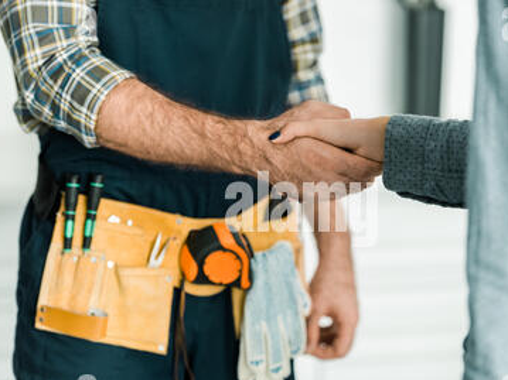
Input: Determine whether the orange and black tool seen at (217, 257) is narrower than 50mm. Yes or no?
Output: no
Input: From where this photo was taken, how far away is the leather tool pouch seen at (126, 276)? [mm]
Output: approx. 1287mm
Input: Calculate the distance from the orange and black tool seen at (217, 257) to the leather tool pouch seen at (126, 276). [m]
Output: approx. 0.110m
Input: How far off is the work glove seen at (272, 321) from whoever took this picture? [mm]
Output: approx. 1352mm
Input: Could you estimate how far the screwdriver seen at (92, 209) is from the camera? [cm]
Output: approx. 126.7cm
